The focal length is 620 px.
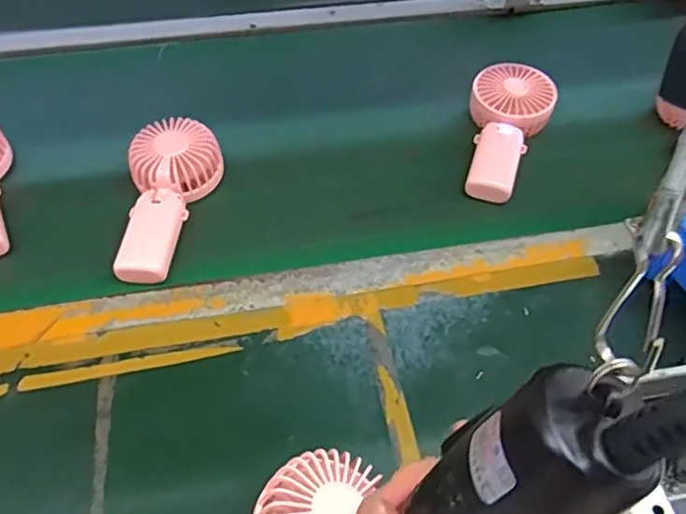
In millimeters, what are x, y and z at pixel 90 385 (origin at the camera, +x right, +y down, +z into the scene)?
(-194, 98, 473)

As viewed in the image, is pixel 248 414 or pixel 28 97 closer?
pixel 248 414

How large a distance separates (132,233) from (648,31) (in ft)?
2.222

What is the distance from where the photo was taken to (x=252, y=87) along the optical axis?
737 millimetres

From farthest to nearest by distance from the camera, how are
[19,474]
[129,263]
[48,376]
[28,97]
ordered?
1. [28,97]
2. [129,263]
3. [48,376]
4. [19,474]

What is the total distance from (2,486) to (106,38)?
1.850 feet

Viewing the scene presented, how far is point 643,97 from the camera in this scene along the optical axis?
0.709 metres

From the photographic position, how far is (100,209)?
59.3cm

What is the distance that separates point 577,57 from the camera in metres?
0.766

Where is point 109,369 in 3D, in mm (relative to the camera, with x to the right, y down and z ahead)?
(-182, 87, 481)

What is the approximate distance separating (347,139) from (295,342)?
25.5cm

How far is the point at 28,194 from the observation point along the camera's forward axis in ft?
2.000

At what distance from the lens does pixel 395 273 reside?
548mm

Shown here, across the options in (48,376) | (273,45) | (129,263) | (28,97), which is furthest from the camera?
(273,45)

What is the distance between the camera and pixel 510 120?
2.119ft

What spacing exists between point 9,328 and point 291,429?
25.1 centimetres

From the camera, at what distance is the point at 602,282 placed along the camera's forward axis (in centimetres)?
53.7

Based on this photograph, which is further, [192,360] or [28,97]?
[28,97]

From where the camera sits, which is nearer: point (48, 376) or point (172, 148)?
point (48, 376)

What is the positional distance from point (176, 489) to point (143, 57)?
1.771 feet

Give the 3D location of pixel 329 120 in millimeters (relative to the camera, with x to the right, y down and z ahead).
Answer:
(-15, -152, 688)

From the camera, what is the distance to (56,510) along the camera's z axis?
0.416 meters

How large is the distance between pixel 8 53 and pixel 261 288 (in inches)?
19.55
